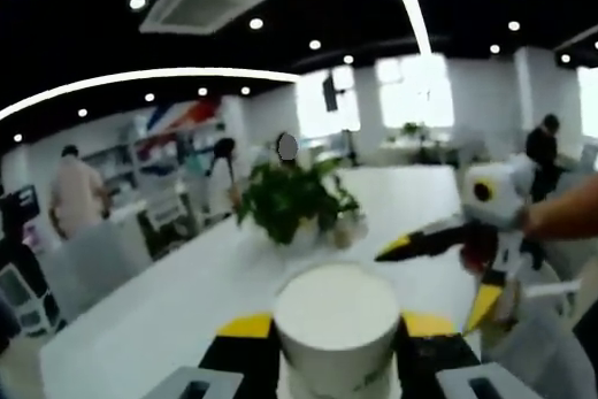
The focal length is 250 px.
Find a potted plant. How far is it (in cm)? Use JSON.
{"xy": [286, 200], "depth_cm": 70.3}
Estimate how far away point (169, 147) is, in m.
4.306
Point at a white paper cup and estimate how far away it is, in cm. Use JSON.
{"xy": [337, 313], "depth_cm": 8.6}
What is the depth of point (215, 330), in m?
0.502
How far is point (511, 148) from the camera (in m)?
4.194
